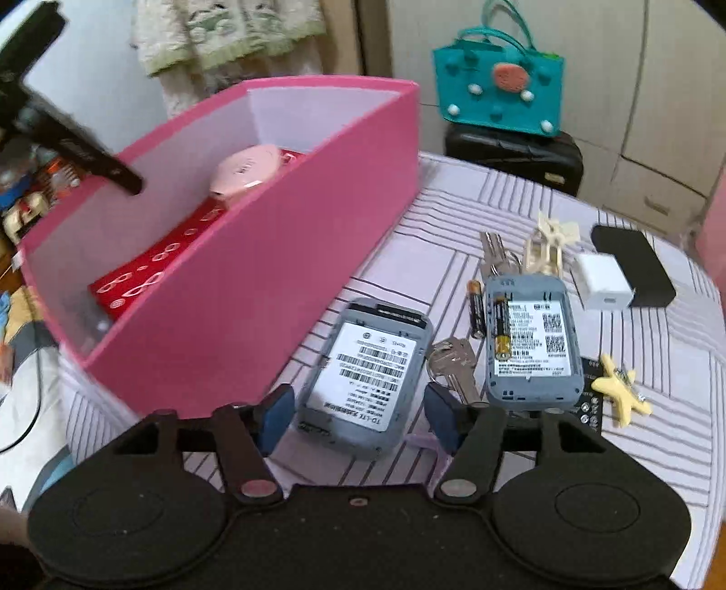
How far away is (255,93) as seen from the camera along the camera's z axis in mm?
293

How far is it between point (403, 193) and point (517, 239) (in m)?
0.104

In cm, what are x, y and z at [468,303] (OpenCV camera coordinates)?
(7.5, -0.6, 22.3)

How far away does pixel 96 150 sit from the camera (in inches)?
7.23

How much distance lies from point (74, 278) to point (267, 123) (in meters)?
0.248

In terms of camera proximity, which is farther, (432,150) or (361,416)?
(432,150)

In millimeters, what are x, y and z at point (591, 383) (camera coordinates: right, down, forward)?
(141, 43, 168)

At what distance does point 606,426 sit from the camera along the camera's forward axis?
158 mm

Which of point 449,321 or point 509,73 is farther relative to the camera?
point 509,73

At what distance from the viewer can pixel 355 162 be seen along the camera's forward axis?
0.192 metres

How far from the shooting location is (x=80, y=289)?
0.698ft

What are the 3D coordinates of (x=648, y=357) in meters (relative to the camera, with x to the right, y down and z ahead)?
(0.212, 0.033, 0.180)

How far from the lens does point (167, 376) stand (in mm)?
132

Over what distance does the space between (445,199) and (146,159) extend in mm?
274

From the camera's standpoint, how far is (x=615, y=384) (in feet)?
0.532

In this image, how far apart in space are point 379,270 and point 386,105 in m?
0.119

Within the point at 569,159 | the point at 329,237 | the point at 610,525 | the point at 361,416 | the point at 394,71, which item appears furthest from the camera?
the point at 394,71

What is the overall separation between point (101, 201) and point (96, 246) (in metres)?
0.038

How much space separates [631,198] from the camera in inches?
29.20

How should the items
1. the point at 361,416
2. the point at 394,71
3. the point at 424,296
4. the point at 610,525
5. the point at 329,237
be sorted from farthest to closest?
the point at 394,71, the point at 424,296, the point at 329,237, the point at 361,416, the point at 610,525

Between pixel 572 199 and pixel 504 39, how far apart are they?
16.61 inches

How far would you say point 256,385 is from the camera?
0.191 m

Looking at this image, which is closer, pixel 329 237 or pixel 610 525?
pixel 610 525
